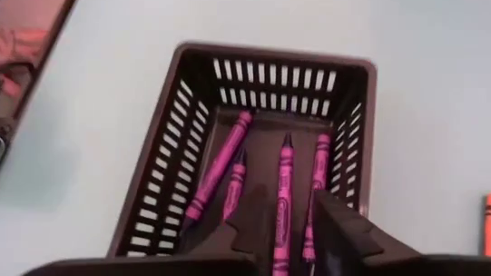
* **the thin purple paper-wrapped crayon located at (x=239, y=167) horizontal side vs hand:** Left.
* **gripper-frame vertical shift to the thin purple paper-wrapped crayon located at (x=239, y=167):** Down 2.2 cm.
